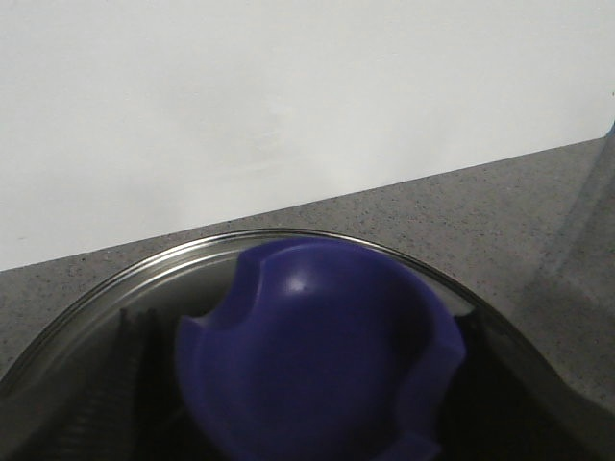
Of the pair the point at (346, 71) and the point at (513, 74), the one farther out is the point at (513, 74).
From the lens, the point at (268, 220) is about 43.3 cm away.
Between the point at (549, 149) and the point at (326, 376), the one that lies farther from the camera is the point at (549, 149).
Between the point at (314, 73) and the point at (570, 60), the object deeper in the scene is the point at (570, 60).
